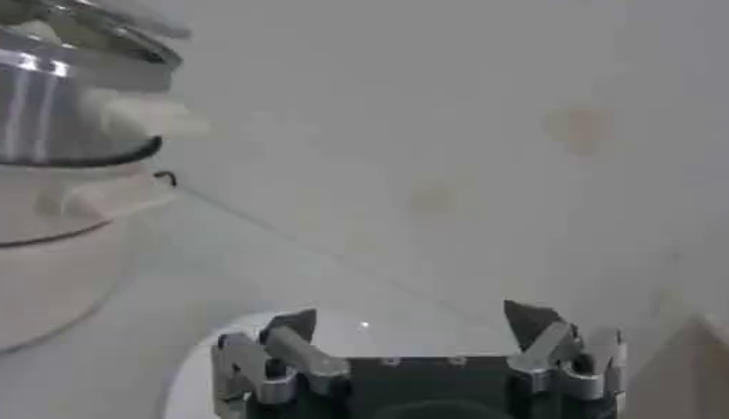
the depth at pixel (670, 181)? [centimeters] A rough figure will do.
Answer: 58 centimeters
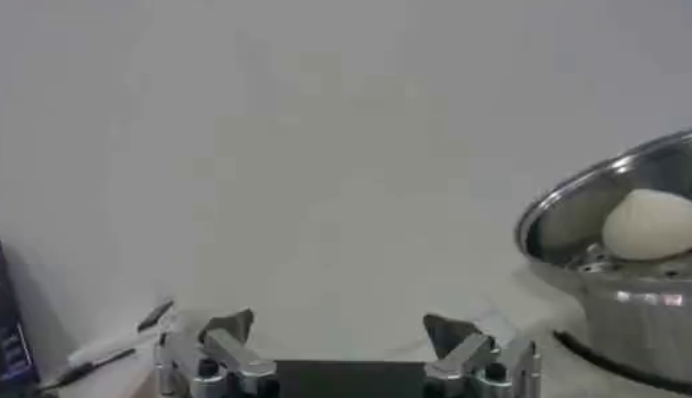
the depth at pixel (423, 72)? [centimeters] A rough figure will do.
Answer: 66 centimeters
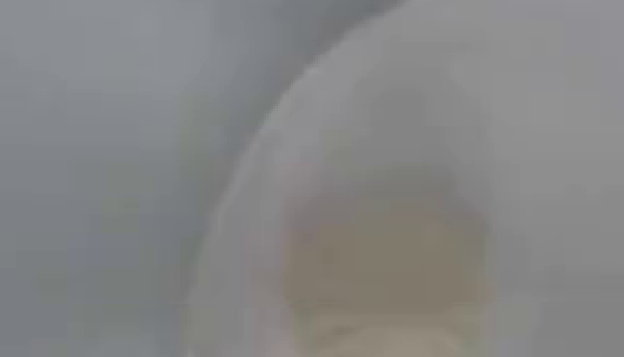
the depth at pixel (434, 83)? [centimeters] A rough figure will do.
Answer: 30 centimeters
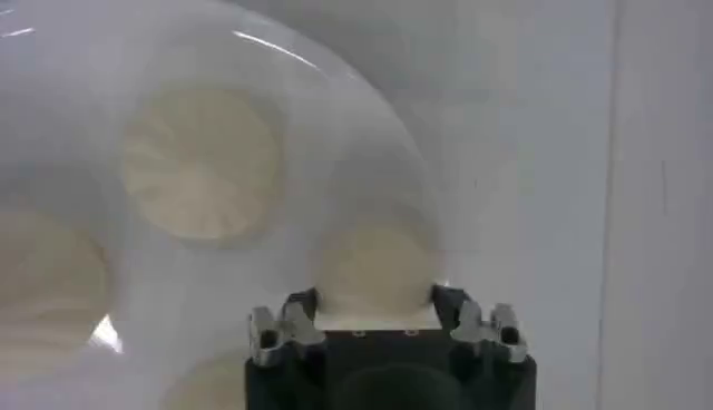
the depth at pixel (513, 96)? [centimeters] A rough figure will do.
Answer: 27 centimeters
